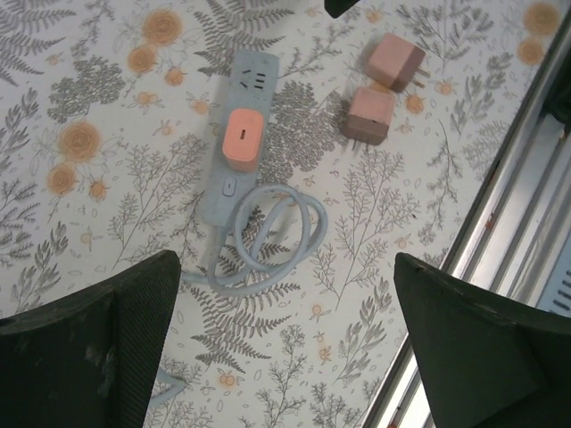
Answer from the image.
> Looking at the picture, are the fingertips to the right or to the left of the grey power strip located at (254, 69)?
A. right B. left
A
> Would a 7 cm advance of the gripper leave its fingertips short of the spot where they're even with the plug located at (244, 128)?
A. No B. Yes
B
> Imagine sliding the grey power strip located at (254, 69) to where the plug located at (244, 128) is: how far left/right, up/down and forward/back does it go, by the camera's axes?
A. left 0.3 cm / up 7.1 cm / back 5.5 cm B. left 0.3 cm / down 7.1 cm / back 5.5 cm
B
